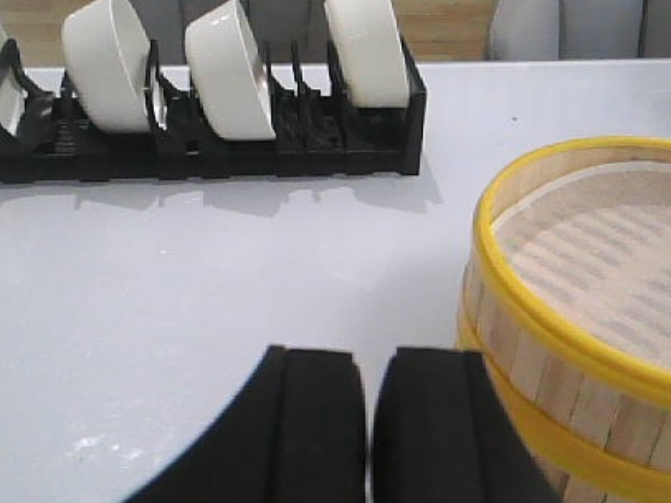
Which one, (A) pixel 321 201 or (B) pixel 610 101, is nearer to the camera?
(A) pixel 321 201

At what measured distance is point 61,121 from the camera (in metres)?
0.700

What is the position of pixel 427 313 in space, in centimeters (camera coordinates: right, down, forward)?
(6.2, 4.2, 54.6)

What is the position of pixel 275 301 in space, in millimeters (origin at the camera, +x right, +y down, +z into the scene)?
(-41, 34, 552)

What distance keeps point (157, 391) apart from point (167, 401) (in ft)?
0.033

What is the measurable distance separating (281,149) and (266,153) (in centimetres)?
1.3

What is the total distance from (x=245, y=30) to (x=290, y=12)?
2.848 ft

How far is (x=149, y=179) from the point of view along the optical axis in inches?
26.44

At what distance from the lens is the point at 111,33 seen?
622mm

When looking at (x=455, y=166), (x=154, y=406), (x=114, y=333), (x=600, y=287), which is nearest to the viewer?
(x=600, y=287)

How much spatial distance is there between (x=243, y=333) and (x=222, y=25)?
0.250 metres

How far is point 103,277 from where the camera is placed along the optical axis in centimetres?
56.8

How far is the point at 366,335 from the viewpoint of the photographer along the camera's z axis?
1.733ft

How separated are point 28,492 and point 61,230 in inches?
9.21

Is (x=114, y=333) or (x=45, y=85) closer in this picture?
(x=114, y=333)

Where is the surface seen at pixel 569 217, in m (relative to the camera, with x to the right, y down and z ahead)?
(0.139, -0.020, 0.474)

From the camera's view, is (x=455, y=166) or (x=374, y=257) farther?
(x=455, y=166)

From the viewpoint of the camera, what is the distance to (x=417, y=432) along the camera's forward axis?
9.3 centimetres

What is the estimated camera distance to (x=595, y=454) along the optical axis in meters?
0.362

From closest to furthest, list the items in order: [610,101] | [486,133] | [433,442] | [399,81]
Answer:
[433,442] → [399,81] → [486,133] → [610,101]

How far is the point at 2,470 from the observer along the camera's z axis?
436 millimetres

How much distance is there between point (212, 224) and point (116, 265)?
0.081 metres

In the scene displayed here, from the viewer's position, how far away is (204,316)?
0.537 m
